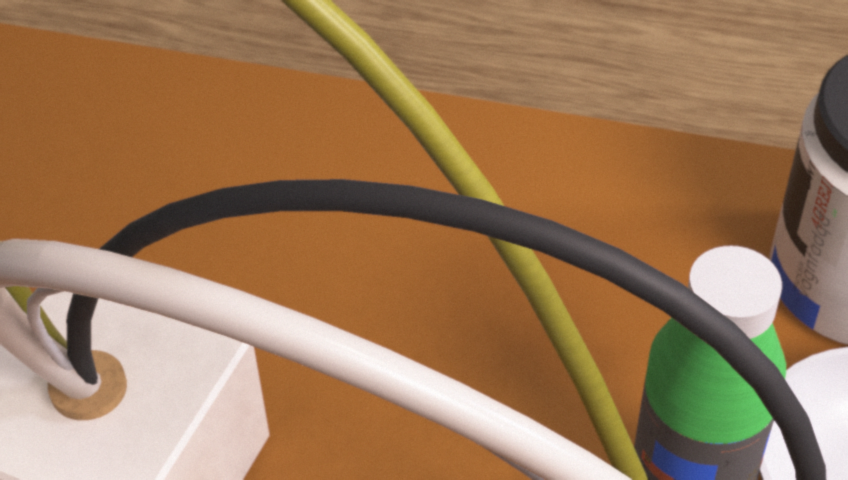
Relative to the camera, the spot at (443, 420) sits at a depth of 42.8 centimetres.
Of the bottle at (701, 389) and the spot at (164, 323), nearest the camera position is the bottle at (701, 389).
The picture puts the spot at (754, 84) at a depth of 165.6 centimetres.
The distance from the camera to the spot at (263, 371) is 66.6 centimetres.
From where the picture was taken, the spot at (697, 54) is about 168.9 centimetres away.
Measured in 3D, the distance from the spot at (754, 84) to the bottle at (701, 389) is 119.2 centimetres.
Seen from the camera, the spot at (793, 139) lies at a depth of 160.1 centimetres.
